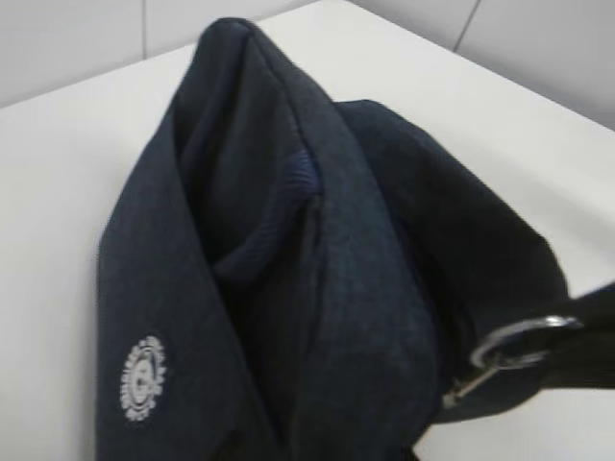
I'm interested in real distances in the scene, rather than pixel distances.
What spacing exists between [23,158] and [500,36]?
22.56 inches

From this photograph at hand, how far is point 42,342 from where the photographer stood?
0.283 meters

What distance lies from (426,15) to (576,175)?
0.315m

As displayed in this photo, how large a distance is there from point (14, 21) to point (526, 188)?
0.473 m

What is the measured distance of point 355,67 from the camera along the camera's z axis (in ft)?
1.687

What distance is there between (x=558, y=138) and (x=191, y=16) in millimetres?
417

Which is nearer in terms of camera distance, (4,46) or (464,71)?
(4,46)

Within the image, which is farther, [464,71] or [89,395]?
[464,71]

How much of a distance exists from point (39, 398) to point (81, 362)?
0.027m

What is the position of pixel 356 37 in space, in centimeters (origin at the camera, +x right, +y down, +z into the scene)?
(5.3, -20.8, 54.4)

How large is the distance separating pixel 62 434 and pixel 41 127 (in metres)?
0.238

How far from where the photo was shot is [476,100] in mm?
528

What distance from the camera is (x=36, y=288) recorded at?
0.301 m

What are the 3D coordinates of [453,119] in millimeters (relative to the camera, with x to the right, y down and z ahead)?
(150, -105, 498)

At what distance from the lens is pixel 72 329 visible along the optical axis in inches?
11.41

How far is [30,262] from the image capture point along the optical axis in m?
0.310

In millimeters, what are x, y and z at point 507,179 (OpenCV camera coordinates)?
(190, -38, 455)

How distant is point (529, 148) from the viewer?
494mm

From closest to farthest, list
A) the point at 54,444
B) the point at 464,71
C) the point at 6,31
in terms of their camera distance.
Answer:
1. the point at 54,444
2. the point at 6,31
3. the point at 464,71

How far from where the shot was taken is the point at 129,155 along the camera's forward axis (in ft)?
1.239

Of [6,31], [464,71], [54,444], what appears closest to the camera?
[54,444]

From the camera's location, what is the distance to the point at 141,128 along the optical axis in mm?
399

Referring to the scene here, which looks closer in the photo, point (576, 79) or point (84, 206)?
point (84, 206)
